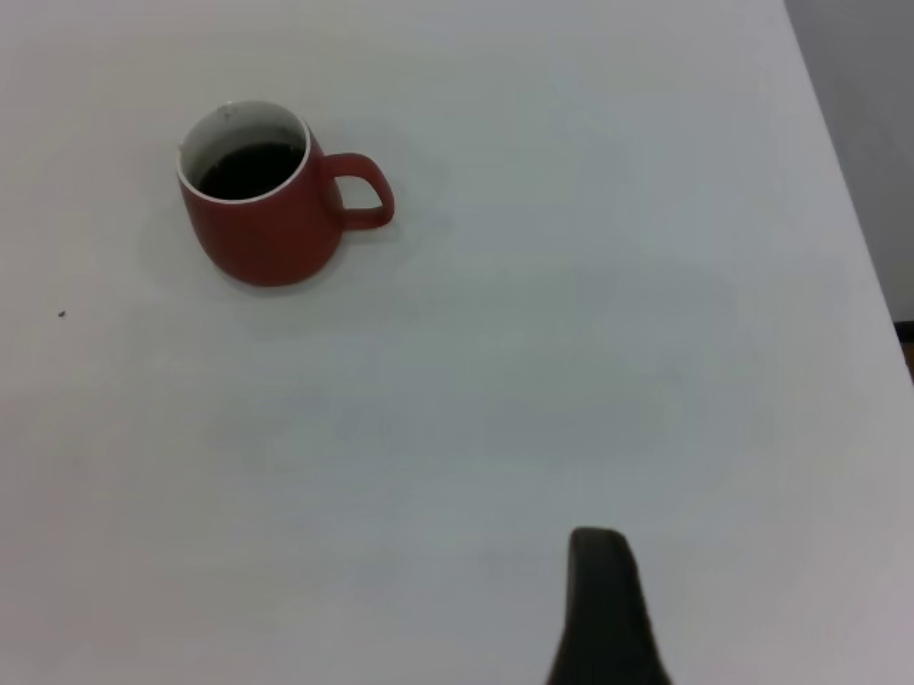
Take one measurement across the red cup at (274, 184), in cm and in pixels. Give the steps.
Physical size ≈ 9.3 cm
Edges: (197, 238), (323, 151)
Size in pixels = √((323 − 197)² + (238 − 151)²) = 153 px
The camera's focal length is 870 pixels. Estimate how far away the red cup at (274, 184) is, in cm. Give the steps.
Distance from the camera = focal length × physical size / size in pixels = 870 × 9.3 / 153 = 52.9 cm
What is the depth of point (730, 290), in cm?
56.8
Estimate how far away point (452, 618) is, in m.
0.47
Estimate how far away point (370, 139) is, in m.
0.64
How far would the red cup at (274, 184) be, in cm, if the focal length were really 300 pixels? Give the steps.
Distance from the camera = focal length × physical size / size in pixels = 300 × 9.3 / 153 = 18.2 cm
